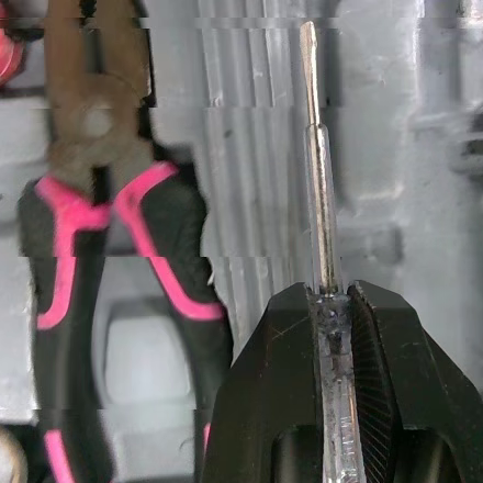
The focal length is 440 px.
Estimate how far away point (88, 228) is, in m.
0.11
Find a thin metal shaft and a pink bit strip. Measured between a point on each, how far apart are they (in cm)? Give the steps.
Thin metal shaft: pixel (323, 211), depth ≈ 10.1 cm
Pink bit strip: pixel (127, 203), depth ≈ 10.6 cm
Offset across the image ≈ 4.7 cm
Depth offset = 10.6 - 10.1 = 0.5 cm
Total distance = sqrt(offset across the image^2 + depth offset^2) = sqrt(4.7^2 + 0.5^2) = 4.7 cm
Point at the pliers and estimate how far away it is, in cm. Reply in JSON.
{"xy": [98, 107], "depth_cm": 10.5}
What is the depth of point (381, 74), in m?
0.10
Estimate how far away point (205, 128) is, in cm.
10.5
